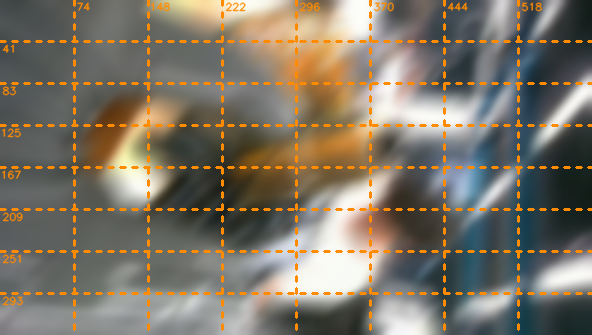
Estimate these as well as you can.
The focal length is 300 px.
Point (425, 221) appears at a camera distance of eighty-one centimetres.
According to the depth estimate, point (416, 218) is eighty-two centimetres from the camera.
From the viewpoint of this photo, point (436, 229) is eighty-one centimetres away.
